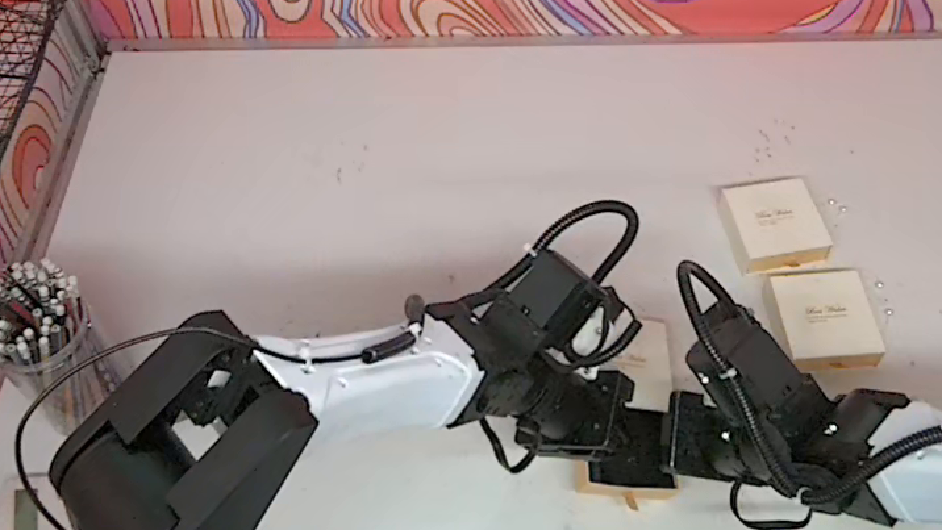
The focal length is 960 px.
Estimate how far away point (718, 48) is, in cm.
122.0
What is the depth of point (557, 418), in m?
0.76
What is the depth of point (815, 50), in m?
1.25
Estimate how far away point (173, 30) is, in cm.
124.2
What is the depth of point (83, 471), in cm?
48.8
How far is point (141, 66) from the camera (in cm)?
122.8
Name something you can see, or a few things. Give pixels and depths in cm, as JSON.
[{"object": "cream drawer jewelry box", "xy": [776, 222], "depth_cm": 101.6}, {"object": "clear cup of pens", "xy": [34, 320], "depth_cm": 77.5}]
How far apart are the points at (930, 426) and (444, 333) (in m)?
0.32
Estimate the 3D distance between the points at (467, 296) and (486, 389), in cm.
9.3
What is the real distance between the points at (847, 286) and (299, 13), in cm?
72.6
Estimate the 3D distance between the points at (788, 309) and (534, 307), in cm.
34.4
